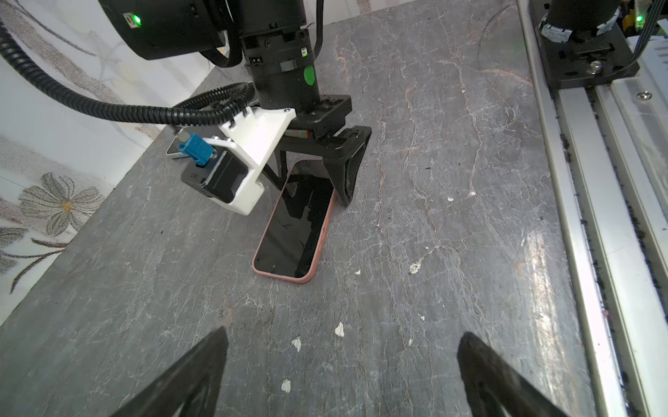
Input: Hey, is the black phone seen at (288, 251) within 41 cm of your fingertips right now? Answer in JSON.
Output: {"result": true}
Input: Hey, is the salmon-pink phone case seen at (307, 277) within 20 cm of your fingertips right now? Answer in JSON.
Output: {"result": true}
